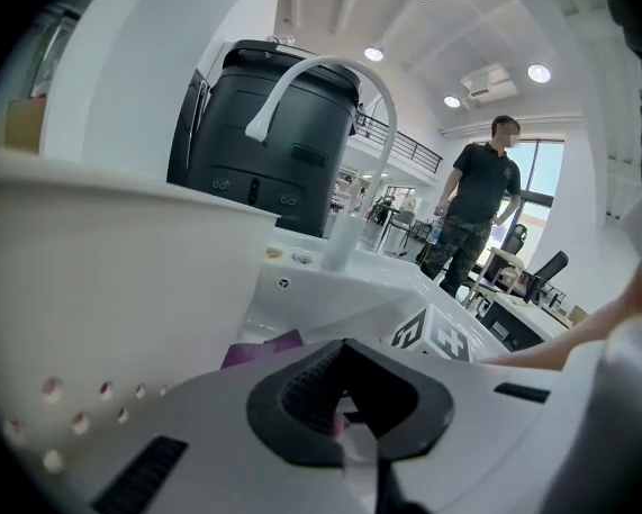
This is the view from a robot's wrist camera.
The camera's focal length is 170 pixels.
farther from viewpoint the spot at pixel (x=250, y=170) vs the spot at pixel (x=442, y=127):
The spot at pixel (x=442, y=127).
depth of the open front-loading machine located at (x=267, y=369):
Can't see any open front-loading machine.
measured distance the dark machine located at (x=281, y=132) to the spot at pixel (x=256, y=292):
47.9 centimetres.
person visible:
1.
